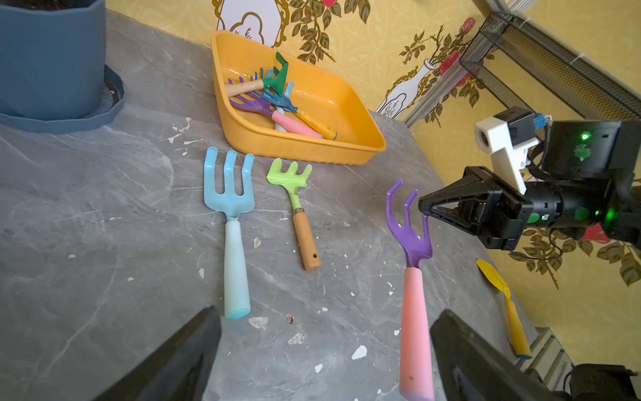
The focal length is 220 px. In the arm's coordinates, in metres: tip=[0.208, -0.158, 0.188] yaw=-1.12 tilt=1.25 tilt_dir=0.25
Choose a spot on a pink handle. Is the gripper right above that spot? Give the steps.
Pink handle: at (288, 124)
Where the gripper would land: (225, 368)
Offset right in the picture ≈ 0.008 m
Offset up in the picture ≈ 0.331 m
Picture right, in the arm's axes = (cos(yaw), sin(yaw)) = (cos(-1.12), sin(-1.12)) = (0.436, -0.900)
Picture up, in the arm's axes = (-sin(yaw), cos(yaw)) = (0.900, 0.436)
Move = offset right · picture right + offset up · picture up = 0.008 · (0.436, -0.900) + 0.331 · (0.900, 0.436) = (0.301, 0.137) m
Goal = tip + move = (0.208, -0.158) + (0.301, 0.137) = (0.509, -0.021) m
Distance to move = √(0.301² + 0.137²) = 0.331 m
Lined up (within 0.02 m)? 0.331 ≥ 0.02, so no
